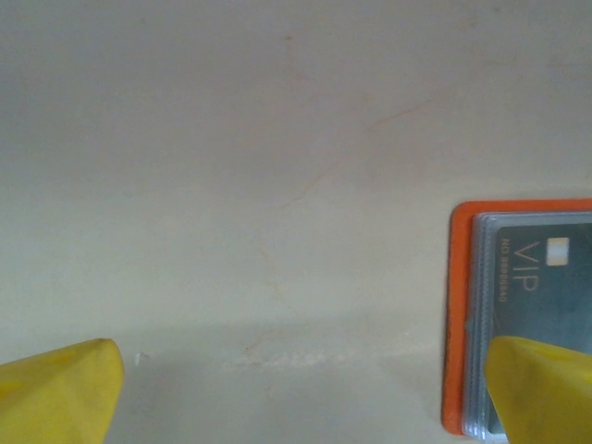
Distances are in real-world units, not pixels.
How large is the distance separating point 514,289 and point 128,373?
15.4cm

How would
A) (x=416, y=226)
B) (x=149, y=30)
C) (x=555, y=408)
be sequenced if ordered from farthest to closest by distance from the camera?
(x=416, y=226) > (x=149, y=30) > (x=555, y=408)

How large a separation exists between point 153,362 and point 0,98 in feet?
0.347

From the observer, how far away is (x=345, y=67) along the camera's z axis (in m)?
0.133

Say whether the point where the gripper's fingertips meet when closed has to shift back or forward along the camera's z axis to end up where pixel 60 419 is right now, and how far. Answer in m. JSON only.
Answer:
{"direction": "back", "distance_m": 0.021}

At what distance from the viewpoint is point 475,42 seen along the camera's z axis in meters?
0.138

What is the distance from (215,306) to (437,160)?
0.102m

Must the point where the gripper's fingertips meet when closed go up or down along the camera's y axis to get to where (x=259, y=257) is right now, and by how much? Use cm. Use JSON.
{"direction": "up", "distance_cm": 2.1}

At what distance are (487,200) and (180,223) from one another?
0.397ft

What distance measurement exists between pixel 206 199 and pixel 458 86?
0.105 m

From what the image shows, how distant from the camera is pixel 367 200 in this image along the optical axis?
140 mm

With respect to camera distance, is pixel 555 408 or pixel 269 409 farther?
pixel 269 409

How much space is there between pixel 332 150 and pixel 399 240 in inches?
1.74

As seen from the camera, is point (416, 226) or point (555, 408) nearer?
point (555, 408)

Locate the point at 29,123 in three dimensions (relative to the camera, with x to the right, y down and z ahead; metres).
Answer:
(-0.091, -0.033, 0.122)

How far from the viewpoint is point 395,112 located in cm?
13.8

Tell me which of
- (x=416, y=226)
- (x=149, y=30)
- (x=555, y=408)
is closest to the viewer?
(x=555, y=408)

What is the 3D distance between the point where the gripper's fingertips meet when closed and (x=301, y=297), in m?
0.048

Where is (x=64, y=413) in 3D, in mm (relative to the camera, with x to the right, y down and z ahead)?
(-47, 39, 73)

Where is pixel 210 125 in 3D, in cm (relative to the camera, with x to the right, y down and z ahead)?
(-3.1, -3.4, 13.0)

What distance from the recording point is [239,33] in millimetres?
127

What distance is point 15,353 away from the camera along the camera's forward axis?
13.1 cm

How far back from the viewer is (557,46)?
0.143 metres

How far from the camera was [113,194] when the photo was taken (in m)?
0.128

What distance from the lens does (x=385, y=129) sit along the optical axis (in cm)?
13.8

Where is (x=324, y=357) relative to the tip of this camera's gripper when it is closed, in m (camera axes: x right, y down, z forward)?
(0.010, 0.020, 0.052)
